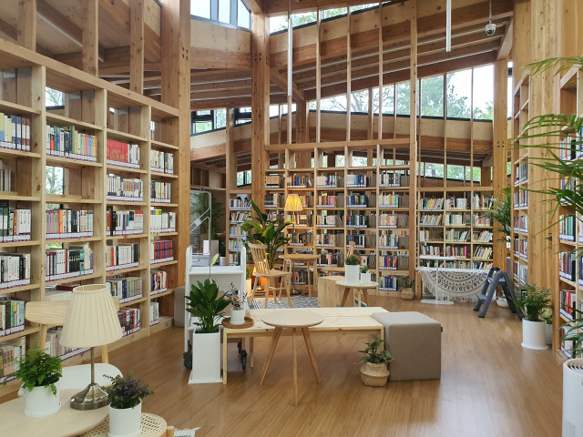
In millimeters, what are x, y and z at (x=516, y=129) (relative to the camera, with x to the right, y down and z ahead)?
(3696, -1456, 7277)

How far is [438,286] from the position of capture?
7.48 m

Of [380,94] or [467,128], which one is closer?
[380,94]

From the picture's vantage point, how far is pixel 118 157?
484cm

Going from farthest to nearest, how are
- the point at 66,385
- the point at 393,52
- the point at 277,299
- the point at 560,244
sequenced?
the point at 393,52, the point at 277,299, the point at 560,244, the point at 66,385

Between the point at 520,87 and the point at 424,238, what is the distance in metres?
4.39

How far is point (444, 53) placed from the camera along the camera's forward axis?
10.1 m

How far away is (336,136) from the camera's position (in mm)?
11031

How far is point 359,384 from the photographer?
12.1 ft

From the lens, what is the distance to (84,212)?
173 inches

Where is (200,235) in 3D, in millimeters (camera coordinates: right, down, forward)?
(-2956, 550, 14477)

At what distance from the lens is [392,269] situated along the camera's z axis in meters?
8.13

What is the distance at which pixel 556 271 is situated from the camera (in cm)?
445

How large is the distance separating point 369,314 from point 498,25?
24.2 feet

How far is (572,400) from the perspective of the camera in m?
2.35

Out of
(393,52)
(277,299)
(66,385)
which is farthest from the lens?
(393,52)

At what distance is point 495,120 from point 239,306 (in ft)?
26.1

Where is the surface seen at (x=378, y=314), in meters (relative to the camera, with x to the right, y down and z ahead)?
(0.82, 0.91, 4.19)

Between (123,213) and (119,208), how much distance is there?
548 mm

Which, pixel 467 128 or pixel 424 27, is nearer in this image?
pixel 424 27

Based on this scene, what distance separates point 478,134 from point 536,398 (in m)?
8.30

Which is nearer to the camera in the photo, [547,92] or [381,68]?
[547,92]

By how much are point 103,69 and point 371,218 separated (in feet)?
16.8
